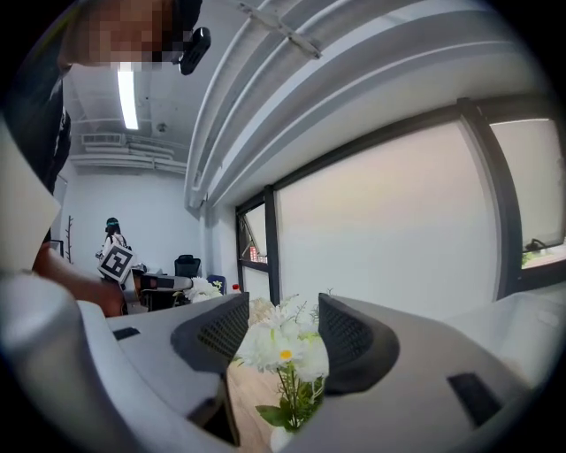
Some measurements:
The distance from the camera to the spot at pixel <332, 189> is 34.4 inches.
Measured from the camera, the spot at pixel <238, 288> is 23.4 inches away.
The camera is separated from the spot at pixel <255, 271> by 63.3 inches.
